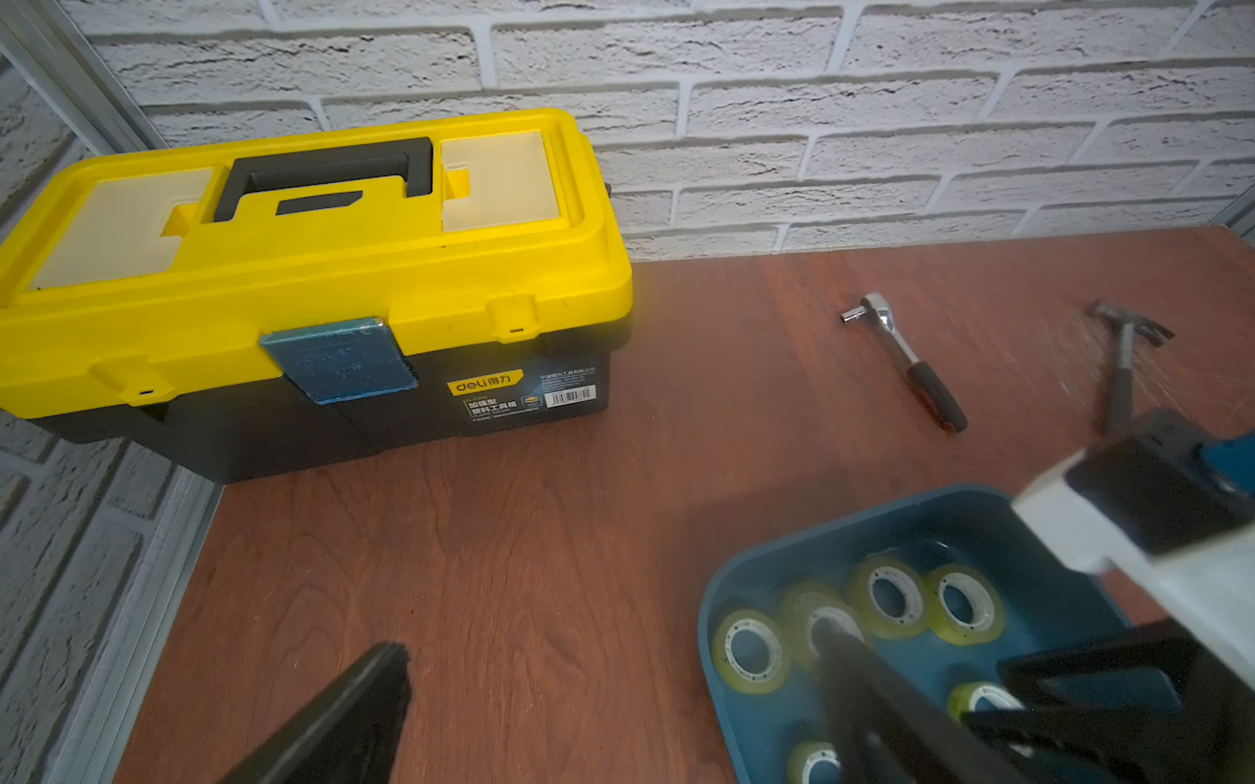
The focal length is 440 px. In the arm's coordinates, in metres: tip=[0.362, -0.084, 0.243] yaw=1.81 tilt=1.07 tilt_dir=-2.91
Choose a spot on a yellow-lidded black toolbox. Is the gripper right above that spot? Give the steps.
Yellow-lidded black toolbox: pixel (272, 306)
Going straight down, the gripper lands at: (616, 703)
Error right in the picture ≈ -0.187 m
Error up in the picture ≈ 0.164 m
Picture right, in the arm's axes = (cos(yaw), sin(yaw)) = (cos(1.81), sin(1.81)) = (-0.237, 0.972)
Picture up, in the arm's axes = (-sin(yaw), cos(yaw)) = (-0.972, -0.237)
Move = error right × picture right + error up × picture up = -0.187 × (-0.237, 0.972) + 0.164 × (-0.972, -0.237) = (-0.115, -0.221) m
Goal = tip + move = (0.362, -0.084) + (-0.115, -0.221) = (0.247, -0.305) m
Distance to move = √((-0.115)² + (-0.221)²) = 0.249 m
Lined up (within 0.02 m)? 0.249 ≥ 0.02, so no
